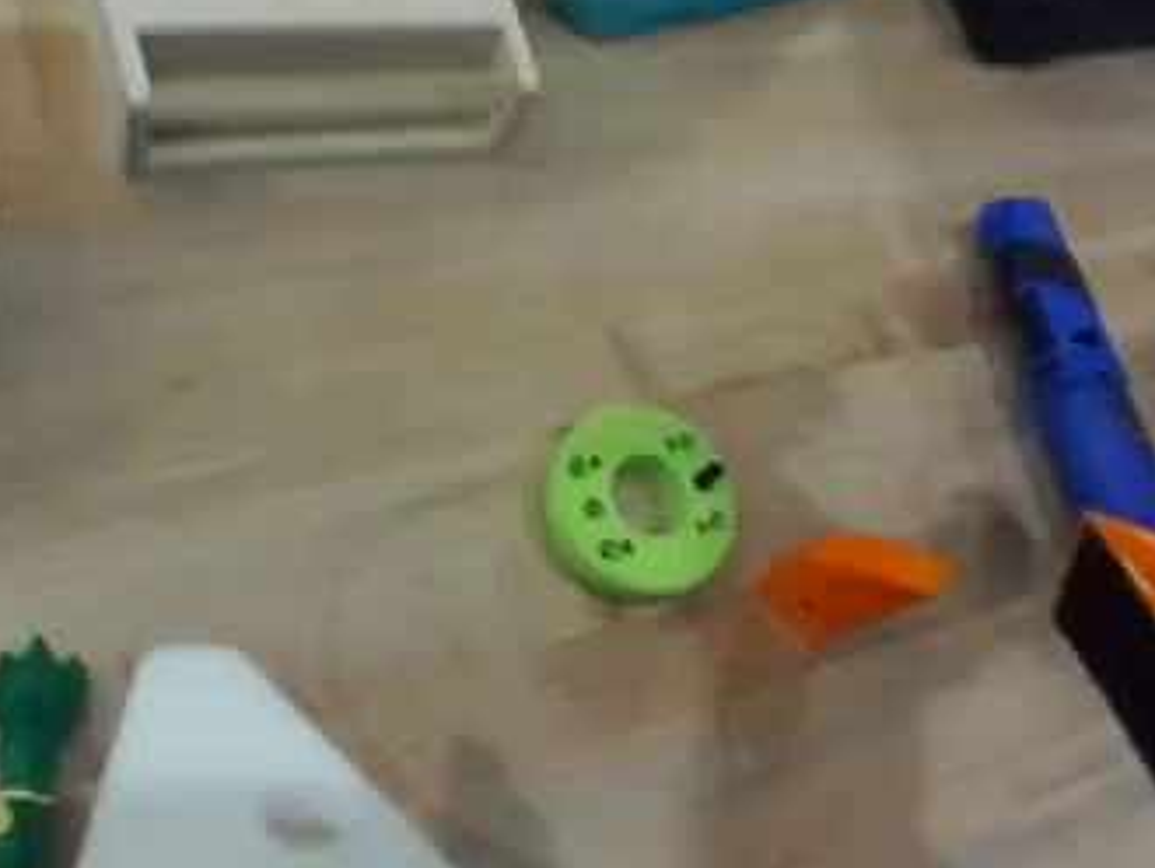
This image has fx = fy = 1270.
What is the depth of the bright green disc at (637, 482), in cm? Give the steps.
Physical size: about 8.8 cm
Edge pixels: (637, 407), (637, 600)
Apparent size = 600 - 407 = 193 px
Distance = focal length * physical size / apparent size = 1270 * 8.8 / 193 = 57.9 cm
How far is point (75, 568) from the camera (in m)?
0.490
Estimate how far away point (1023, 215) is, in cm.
68.3
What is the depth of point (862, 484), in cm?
63.2
